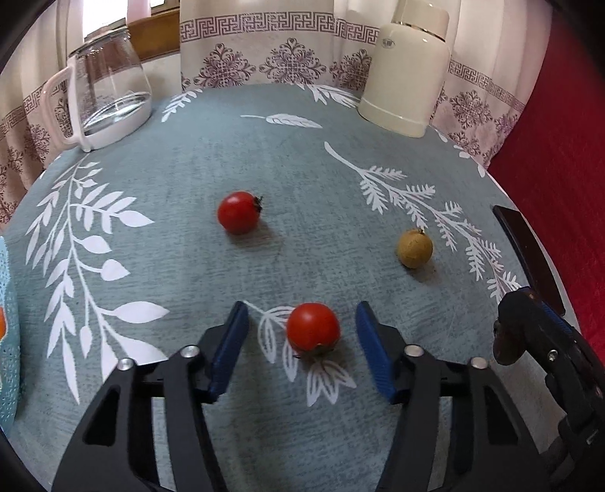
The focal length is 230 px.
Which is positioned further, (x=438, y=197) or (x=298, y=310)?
(x=438, y=197)

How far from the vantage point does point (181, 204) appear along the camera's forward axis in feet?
0.569

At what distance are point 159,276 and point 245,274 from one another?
6.0cm

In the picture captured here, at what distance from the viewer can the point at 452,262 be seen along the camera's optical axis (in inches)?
6.43

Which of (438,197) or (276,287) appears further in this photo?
(438,197)

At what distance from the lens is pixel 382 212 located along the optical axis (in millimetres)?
189

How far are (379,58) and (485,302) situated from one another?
35.4cm

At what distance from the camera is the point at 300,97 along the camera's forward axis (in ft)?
1.154

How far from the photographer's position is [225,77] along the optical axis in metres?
0.399

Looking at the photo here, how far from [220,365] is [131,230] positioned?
14.4 cm

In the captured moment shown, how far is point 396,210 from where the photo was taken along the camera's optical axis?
192 mm

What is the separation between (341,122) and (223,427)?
356 mm

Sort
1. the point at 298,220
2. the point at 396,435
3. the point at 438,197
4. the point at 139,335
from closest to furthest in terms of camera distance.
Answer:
the point at 396,435 < the point at 139,335 < the point at 298,220 < the point at 438,197

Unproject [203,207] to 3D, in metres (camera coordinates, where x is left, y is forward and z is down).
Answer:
(0.078, 0.174, -0.033)

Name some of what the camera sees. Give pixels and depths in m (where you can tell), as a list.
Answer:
- blue mesh basket [7, 340]
- glass jug [107, 94]
- cream thermos [408, 72]: 0.239 m
- red cherry tomato [313, 328]: 0.104 m
- small tan fruit [414, 249]: 0.146 m

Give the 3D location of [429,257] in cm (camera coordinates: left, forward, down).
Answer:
(-9.2, 14.9, 0.6)

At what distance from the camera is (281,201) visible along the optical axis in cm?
18.4

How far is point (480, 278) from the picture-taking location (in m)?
0.157
